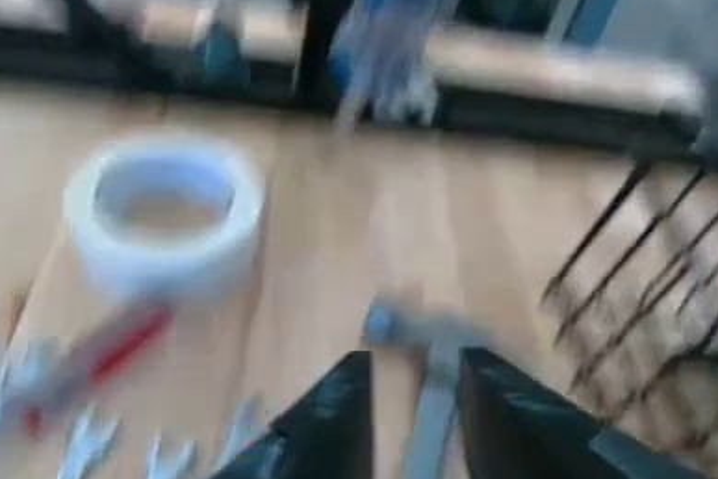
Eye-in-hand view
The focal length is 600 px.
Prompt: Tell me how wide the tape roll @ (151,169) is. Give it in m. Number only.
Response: 0.109

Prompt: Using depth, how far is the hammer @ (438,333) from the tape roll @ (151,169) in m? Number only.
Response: 0.211

